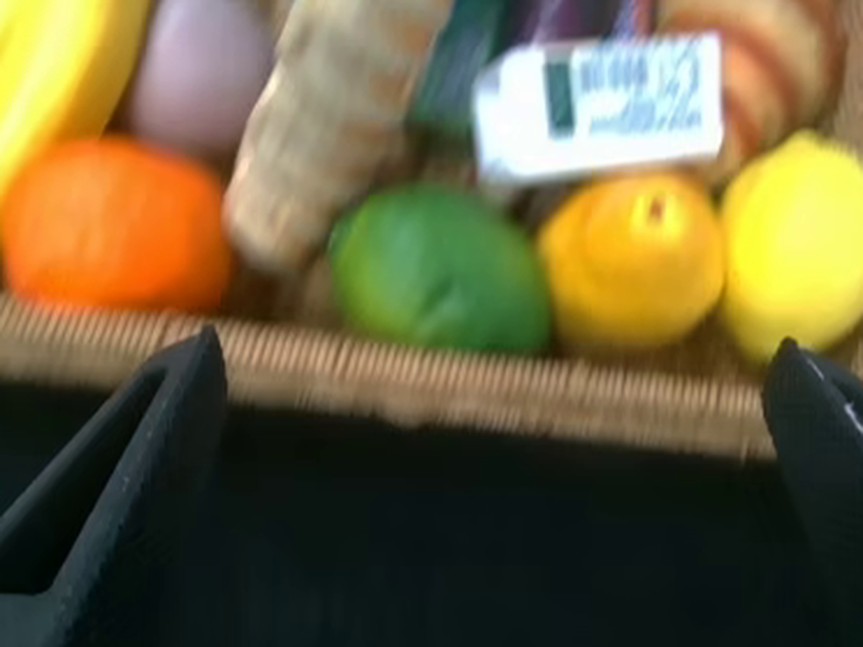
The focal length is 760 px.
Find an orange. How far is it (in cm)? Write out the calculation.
Pixel: (114, 242)
Opposite edges: (1, 217), (221, 227)
Span in the image = √((221 − 1)² + (227 − 217)²) = 220 px
True span ≈ 6.9 cm
Depth = focal length × true span ÷ span in the image = 760 × 6.9 ÷ 220 = 23.8 cm
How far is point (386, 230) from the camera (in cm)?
25.2
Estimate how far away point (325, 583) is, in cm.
28.9
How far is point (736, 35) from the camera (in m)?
0.305
